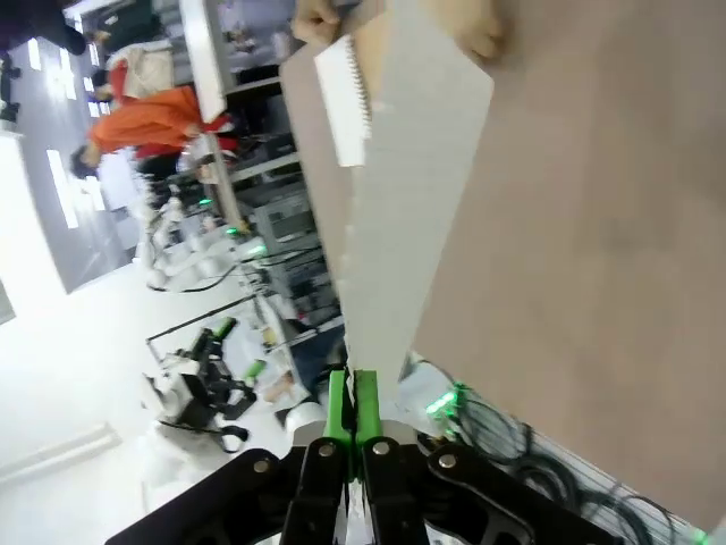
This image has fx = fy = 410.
From where the picture was taken, the spot at column 600, row 106 is about 27.1 centimeters away.
The estimated depth of the spot at column 161, row 318 from the camera is 389.5 centimeters.
Weighing the spot at column 123, row 342 against the spot at column 20, row 216 for camera distance, the nearer is the spot at column 20, row 216.
In this image, the depth of the spot at column 378, row 26 is roughly 47.2 centimeters.
